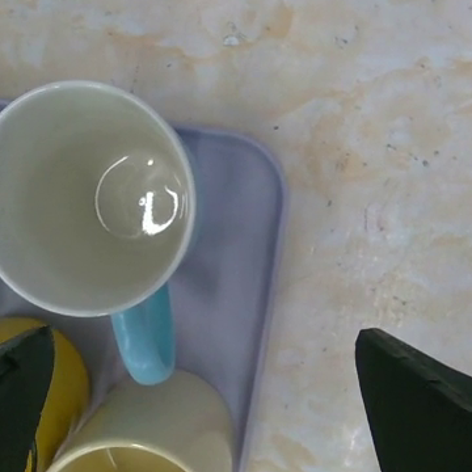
To avoid the light blue cup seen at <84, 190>, the gripper should sidestep right.
To reach the lavender tray seen at <224, 282>, the light blue cup would have to move horizontally in the image, toward the right.
The vertical direction in the picture that takes the lavender tray seen at <224, 282> to the light blue cup is up.
